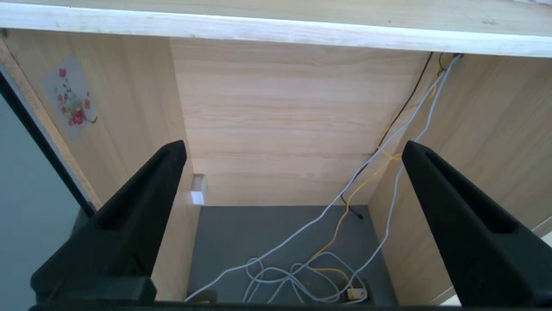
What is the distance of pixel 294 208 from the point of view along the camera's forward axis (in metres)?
1.226

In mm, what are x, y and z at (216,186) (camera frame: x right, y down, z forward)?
(-234, 89, 1111)

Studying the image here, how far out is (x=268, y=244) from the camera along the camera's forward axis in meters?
1.121

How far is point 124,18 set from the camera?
195mm

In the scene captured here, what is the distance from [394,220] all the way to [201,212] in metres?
0.741

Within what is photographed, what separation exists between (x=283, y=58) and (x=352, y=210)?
28.86 inches

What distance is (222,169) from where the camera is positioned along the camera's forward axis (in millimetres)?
1050

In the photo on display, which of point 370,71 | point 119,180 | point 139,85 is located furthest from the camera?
point 370,71

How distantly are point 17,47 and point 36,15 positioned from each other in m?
0.064

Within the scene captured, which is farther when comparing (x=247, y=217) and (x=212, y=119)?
(x=247, y=217)

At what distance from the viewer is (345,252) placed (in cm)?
112.2

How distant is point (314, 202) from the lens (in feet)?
4.058

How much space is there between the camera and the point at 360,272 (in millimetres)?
1083

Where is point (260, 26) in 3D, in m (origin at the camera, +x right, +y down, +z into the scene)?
(-0.012, -0.094, 0.200)

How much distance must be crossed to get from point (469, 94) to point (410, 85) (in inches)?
6.55

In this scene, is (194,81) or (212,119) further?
(212,119)

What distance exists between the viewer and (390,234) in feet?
3.550

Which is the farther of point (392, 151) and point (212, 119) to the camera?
point (392, 151)

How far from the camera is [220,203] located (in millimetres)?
1191

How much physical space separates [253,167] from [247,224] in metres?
0.257

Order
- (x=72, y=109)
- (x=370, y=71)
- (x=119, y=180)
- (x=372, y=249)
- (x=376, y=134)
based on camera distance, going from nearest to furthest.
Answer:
(x=72, y=109), (x=119, y=180), (x=370, y=71), (x=376, y=134), (x=372, y=249)

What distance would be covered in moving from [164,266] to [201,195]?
1.069ft

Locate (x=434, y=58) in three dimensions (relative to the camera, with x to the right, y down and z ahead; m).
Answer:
(0.429, -0.287, 0.796)
